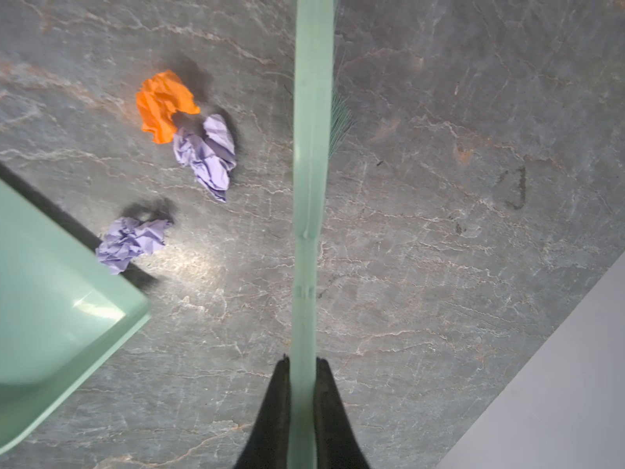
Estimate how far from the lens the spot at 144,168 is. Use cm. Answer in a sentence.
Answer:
It's about 15.6 centimeters away.
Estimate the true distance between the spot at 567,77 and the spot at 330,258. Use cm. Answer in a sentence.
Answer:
They're about 24.3 centimeters apart.
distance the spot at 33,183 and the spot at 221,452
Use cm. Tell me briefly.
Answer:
Just about 27.8 centimeters.
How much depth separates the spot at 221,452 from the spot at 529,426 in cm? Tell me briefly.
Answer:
Around 12.9 centimeters deeper.
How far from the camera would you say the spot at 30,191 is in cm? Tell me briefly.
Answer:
Approximately 14.2 centimeters.
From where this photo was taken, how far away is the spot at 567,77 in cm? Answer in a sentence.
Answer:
The depth is 22.7 centimeters.
